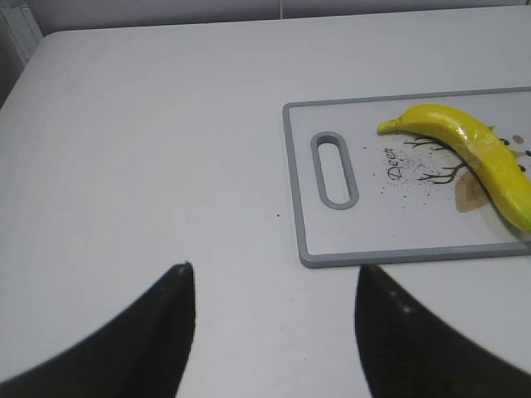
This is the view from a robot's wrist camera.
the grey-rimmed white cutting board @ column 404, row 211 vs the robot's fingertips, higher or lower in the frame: Higher
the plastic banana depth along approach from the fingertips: 33.0 cm
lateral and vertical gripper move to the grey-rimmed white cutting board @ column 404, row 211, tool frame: Right 12.8 cm / down 8.9 cm
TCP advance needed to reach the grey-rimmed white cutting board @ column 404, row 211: 26.2 cm
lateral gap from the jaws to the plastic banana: Right 18.4 cm
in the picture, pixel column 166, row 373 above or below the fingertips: Below
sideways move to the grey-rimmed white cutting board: Right 12.8 cm
